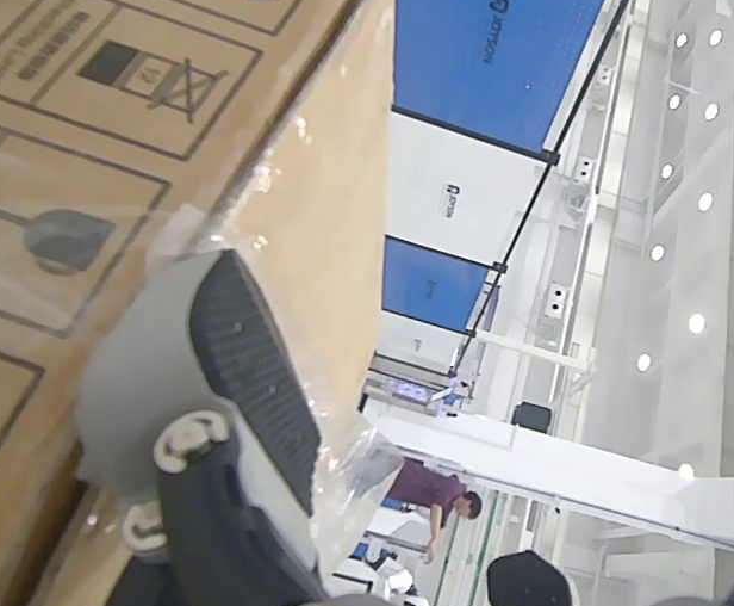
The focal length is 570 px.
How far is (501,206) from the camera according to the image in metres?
3.459

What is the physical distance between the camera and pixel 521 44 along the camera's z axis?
8.082ft

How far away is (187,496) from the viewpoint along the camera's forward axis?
0.077 metres

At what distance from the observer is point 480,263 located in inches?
160.83

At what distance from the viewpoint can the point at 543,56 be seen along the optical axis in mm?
2466

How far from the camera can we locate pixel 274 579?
0.242ft

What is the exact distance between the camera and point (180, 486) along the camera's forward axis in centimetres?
7.7
